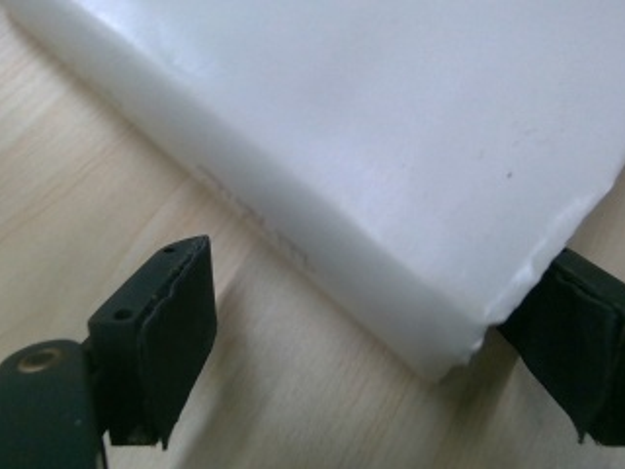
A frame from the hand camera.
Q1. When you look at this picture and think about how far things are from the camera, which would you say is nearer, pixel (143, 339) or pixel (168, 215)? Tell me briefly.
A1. Should be pixel (143, 339).

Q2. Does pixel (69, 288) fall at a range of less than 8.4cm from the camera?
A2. No

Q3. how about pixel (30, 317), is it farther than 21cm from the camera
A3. No

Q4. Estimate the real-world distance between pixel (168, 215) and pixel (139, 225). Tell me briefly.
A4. It's about 0.9cm.

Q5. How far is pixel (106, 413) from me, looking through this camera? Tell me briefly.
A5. 6.5cm from the camera.

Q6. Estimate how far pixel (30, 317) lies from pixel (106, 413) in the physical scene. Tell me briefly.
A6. Straight line: 6.4cm.

